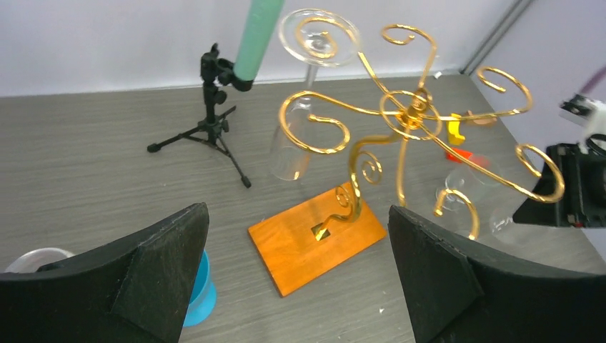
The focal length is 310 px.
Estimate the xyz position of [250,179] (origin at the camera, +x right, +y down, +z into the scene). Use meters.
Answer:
(-0.096, 0.012, 0.564)

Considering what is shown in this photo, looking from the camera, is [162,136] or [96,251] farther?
[162,136]

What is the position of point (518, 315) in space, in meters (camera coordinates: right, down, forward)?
(0.043, 0.029, 0.061)

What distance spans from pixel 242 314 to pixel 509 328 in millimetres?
439

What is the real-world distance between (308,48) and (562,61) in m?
0.73

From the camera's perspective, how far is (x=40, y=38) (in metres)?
0.50

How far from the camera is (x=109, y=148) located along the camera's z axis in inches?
21.19

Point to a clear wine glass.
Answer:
[309,86]

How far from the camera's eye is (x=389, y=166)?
0.65 metres

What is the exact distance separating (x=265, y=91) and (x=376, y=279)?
447 millimetres

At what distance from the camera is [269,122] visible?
640mm

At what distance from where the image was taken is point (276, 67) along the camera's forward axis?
699mm

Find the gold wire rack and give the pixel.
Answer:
(400, 121)

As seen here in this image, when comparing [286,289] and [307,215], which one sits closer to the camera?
[286,289]

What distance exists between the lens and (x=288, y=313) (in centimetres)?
45.9

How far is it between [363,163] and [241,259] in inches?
12.11

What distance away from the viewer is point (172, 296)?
0.358 ft

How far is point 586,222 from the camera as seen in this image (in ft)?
1.15

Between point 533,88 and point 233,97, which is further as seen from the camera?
point 533,88
